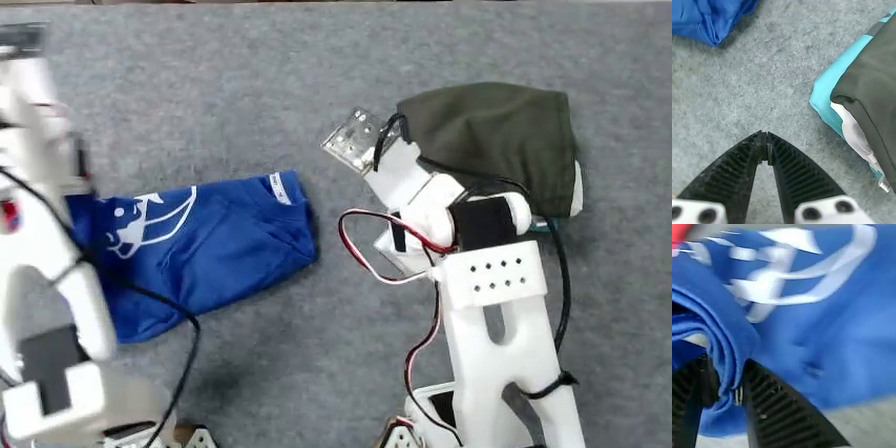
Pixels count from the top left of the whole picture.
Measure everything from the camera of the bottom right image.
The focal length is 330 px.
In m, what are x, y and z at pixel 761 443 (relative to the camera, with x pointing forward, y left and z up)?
(0.088, 0.006, -0.028)

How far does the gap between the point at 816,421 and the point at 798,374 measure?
0.420ft

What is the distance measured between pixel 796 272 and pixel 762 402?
0.411 ft

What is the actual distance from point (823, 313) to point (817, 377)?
1.66 inches

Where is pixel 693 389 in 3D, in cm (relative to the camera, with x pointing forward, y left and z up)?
(10.8, 3.0, -1.7)

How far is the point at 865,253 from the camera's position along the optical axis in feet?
0.707

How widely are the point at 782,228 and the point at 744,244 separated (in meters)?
0.039

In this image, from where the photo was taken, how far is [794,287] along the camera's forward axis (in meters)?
0.213

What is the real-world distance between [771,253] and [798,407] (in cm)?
13.3

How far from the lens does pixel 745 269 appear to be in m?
0.209

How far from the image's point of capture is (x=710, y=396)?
4.85 inches

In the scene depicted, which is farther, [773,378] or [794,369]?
[794,369]

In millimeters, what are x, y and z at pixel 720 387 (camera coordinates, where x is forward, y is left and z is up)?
(125, 24, -19)

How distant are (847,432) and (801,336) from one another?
109mm

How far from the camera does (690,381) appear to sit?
0.112 metres

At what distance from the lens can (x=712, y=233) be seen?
23.5 cm

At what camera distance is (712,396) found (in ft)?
0.405

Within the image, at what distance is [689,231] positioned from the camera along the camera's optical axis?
23.3 cm

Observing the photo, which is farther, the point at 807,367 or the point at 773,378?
the point at 807,367

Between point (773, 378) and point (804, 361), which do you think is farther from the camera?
point (804, 361)

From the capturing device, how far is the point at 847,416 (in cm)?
28.3
